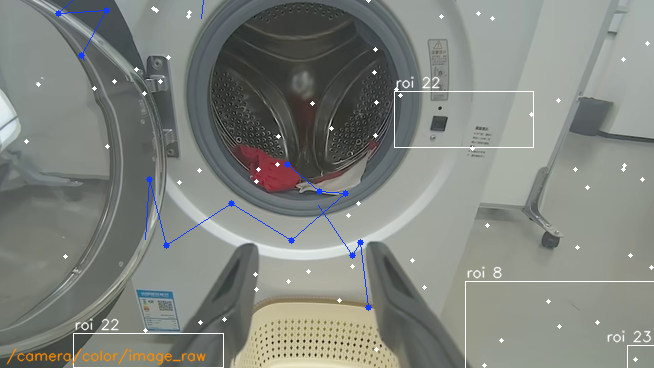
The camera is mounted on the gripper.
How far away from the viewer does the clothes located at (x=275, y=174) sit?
Around 54.7 cm
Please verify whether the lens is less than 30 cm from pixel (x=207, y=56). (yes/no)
No
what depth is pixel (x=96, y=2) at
Around 31.1 cm
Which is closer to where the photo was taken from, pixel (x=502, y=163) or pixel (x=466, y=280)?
Pixel (x=466, y=280)
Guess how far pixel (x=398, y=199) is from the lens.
Around 52.7 cm
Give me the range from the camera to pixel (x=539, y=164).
Around 116.5 cm
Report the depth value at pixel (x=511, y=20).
Around 43.2 cm
